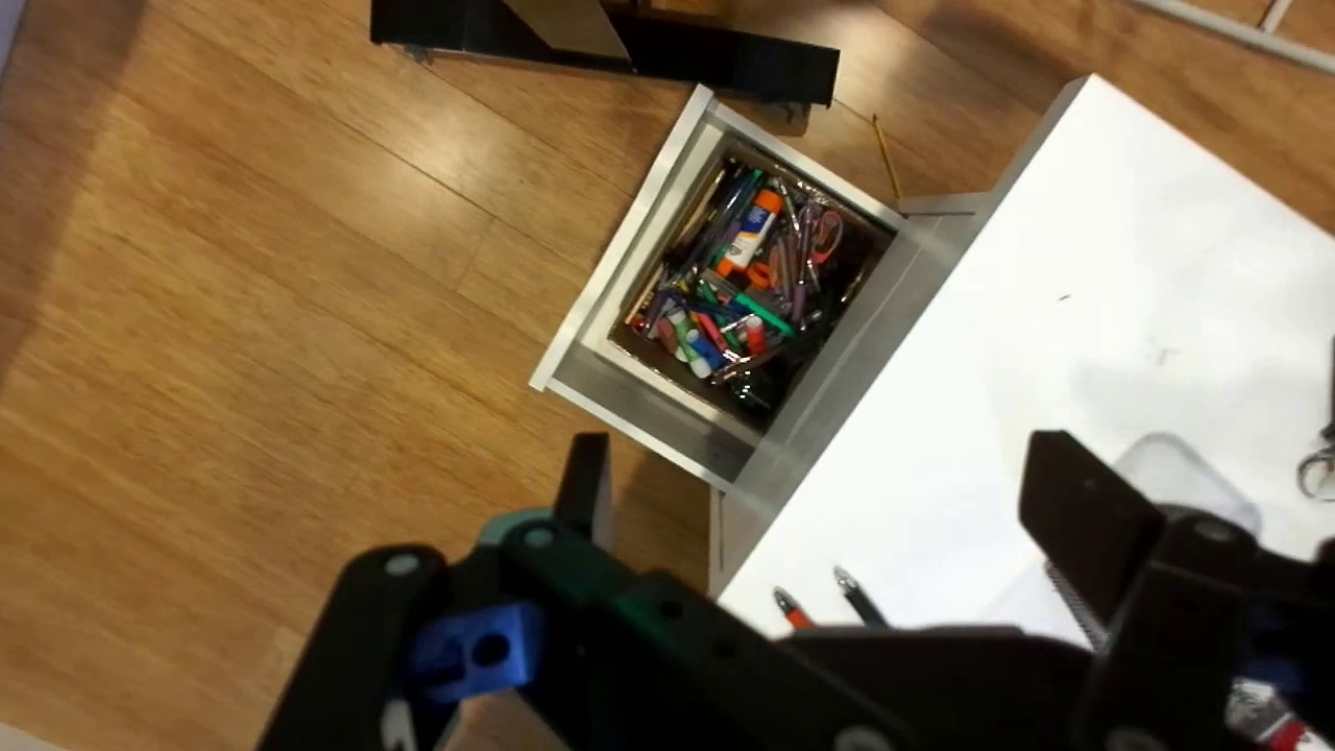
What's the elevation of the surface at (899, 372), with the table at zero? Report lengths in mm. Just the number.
0
